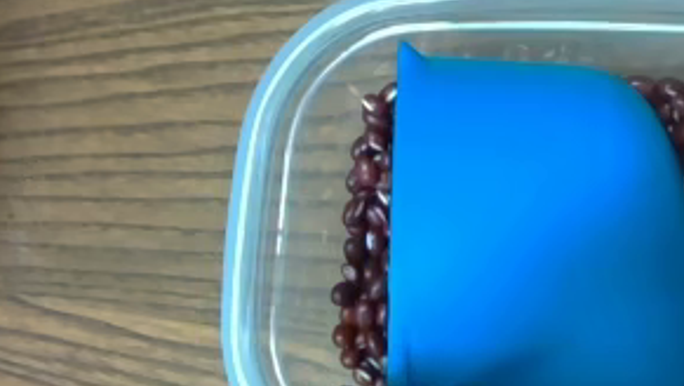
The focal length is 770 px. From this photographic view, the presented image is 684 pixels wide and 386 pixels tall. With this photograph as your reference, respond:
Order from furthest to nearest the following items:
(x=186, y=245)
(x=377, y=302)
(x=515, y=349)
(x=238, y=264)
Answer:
1. (x=186, y=245)
2. (x=377, y=302)
3. (x=238, y=264)
4. (x=515, y=349)

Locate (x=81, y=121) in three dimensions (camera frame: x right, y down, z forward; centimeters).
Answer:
(-9.3, -2.6, 28.4)

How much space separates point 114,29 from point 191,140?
0.053m

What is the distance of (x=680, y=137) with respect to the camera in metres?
0.173

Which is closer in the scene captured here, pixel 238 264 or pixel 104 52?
pixel 238 264

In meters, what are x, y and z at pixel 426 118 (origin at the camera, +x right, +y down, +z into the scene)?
(0.014, -0.012, 0.121)

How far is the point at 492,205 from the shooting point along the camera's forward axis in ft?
0.368

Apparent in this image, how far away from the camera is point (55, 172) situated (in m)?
0.287

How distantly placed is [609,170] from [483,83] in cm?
2.6

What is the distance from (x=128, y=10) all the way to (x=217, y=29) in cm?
3.8

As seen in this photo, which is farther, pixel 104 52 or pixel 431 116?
pixel 104 52

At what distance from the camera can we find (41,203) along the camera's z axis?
28.8 cm

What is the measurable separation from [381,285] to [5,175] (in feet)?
0.554

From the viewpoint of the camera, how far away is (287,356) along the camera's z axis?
17.9cm

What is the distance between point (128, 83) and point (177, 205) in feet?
0.160

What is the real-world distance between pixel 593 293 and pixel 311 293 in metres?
0.095

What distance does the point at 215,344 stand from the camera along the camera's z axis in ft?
0.847

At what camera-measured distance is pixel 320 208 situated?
192 millimetres

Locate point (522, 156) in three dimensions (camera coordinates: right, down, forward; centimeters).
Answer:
(2.8, -0.6, 11.6)

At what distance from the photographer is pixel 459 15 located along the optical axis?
0.158 meters

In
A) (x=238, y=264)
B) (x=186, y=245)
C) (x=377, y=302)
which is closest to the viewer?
(x=238, y=264)

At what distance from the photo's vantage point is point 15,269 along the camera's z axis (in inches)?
11.46

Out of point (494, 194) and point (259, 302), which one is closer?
point (494, 194)
